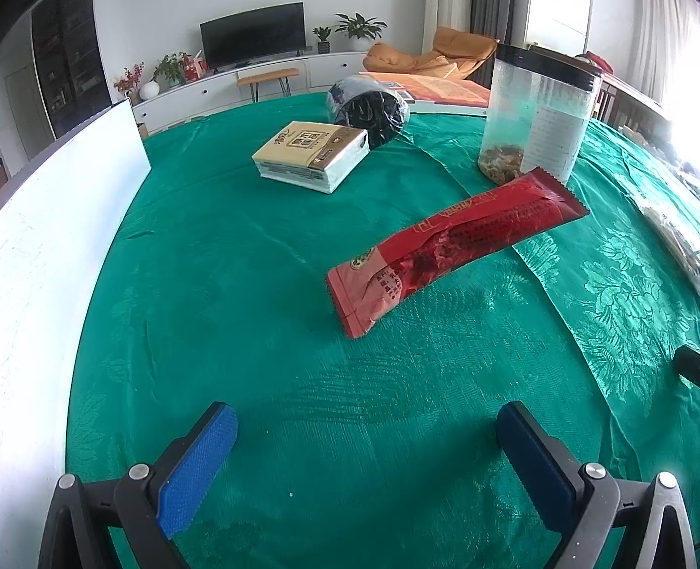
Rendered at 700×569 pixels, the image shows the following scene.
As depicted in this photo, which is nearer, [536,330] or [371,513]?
[371,513]

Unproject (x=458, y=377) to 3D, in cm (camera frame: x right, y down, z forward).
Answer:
(4.3, 3.6, 11.3)

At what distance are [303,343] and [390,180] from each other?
0.143 meters

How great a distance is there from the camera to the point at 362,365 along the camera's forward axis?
118 millimetres

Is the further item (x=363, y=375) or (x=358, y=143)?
(x=358, y=143)

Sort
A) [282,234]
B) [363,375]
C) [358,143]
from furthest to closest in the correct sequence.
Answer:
[358,143] > [282,234] > [363,375]

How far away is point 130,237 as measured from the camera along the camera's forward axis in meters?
0.194

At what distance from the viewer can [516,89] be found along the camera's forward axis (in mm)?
159

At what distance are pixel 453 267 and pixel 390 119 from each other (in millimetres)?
172

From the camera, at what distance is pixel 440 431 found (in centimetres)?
9.9

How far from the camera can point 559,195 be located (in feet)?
0.389

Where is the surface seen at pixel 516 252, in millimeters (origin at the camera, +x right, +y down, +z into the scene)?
(98, -21, 162)

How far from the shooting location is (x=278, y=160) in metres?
0.204

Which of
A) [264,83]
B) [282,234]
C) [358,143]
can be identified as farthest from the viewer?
[264,83]

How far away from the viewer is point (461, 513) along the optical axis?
0.077 metres

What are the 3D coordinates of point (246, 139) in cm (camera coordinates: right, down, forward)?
(-11.3, -16.0, 29.5)

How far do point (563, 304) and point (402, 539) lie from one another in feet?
0.451

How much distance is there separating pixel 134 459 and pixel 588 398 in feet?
0.654

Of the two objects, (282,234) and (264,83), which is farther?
(264,83)

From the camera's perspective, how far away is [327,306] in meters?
0.139

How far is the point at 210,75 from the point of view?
1902 millimetres

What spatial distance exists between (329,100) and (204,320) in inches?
9.83

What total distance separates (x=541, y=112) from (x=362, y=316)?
0.186 metres
